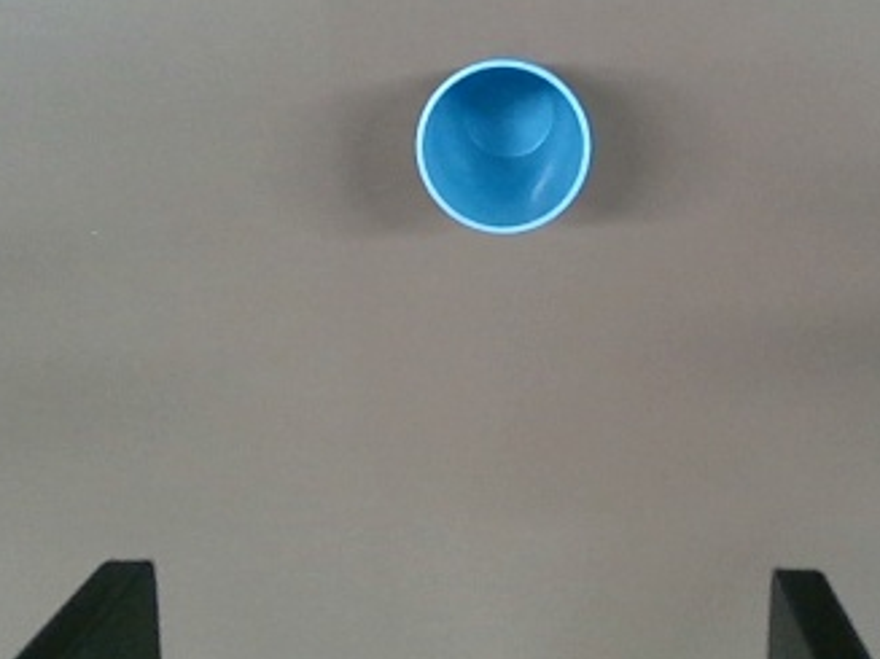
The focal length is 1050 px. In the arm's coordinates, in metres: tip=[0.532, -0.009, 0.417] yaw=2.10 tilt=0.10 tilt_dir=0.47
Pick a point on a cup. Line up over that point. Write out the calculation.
Cup: at (507, 143)
Spot straight below the gripper: (518, 163)
Offset right in the picture ≈ -0.006 m
Offset up in the picture ≈ 0.009 m
Picture right, in the arm's axes = (cos(yaw), sin(yaw)) = (cos(2.10), sin(2.10)) = (-0.505, 0.863)
Picture up, in the arm's axes = (-sin(yaw), cos(yaw)) = (-0.863, -0.505)
Move = offset right * picture right + offset up * picture up = -0.006 * (-0.505, 0.863) + 0.009 * (-0.863, -0.505) = (-0.005, -0.010) m
Goal = tip + move = (0.532, -0.009) + (-0.005, -0.010) = (0.527, -0.019) m
Distance to move = sqrt((-0.005)^2 + (-0.010)^2) = 0.011 m
Lined up before the move (within 0.02 m)? 0.011 < 0.02, so yes
